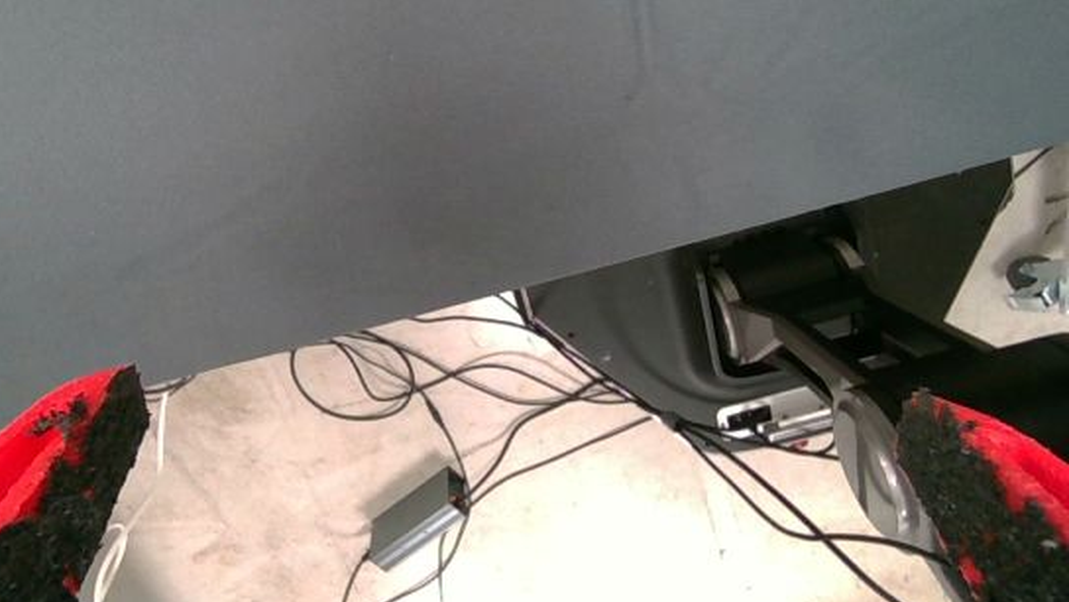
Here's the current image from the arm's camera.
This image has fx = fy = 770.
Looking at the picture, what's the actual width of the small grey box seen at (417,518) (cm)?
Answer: 10.9
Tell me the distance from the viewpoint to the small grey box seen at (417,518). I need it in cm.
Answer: 161.9
